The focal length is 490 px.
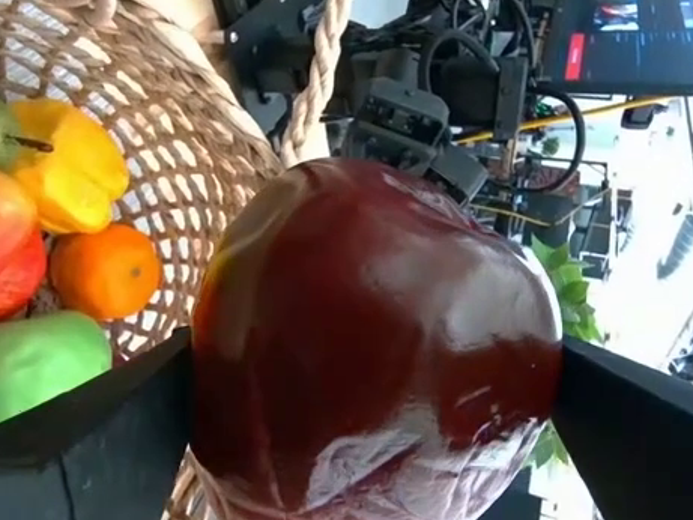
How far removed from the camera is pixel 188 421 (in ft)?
0.314

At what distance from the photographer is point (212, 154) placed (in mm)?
293

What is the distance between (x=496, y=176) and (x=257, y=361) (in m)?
5.297

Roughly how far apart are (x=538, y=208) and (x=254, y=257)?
507.5 cm

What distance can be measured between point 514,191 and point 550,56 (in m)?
4.244

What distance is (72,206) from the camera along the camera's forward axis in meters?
0.285

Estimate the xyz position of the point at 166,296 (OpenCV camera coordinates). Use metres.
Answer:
(-0.147, 0.030, 0.391)

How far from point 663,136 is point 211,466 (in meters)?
5.767

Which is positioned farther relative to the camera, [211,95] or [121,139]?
[121,139]

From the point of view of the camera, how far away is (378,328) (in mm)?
77

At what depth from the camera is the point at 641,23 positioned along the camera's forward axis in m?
0.819

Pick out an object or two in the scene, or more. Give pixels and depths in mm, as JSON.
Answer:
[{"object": "yellow pepper", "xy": [71, 163], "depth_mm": 277}, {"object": "dark red apple", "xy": [370, 352], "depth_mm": 77}]

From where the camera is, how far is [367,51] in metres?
0.437

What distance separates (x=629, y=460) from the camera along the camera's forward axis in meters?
0.080

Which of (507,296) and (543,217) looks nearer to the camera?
(507,296)

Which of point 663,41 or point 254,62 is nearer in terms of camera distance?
point 254,62

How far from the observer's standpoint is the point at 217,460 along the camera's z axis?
8.5 cm

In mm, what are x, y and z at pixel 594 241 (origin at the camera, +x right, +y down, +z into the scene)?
(2650, -199, 5270)
